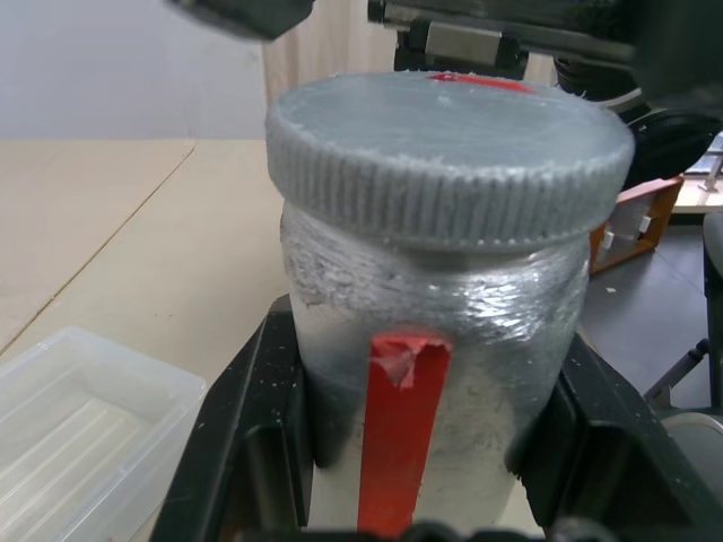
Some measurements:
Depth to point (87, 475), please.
213 millimetres
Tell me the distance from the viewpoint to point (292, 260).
61 millimetres
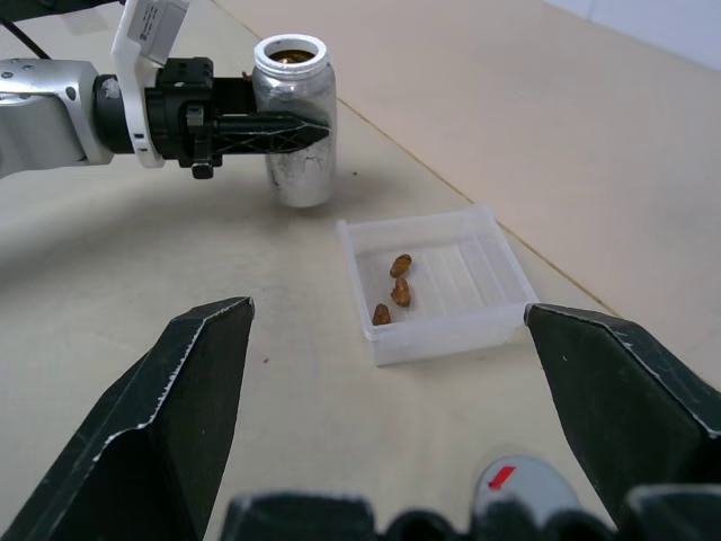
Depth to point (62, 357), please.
249 millimetres
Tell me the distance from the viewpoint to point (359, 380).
250 millimetres
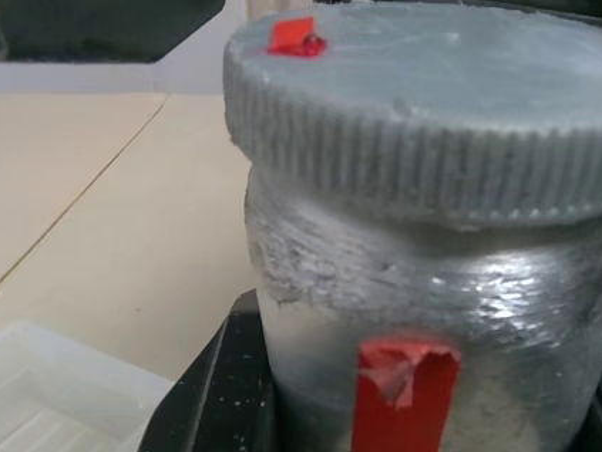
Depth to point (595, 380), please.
60 millimetres
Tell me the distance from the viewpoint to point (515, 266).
52 millimetres
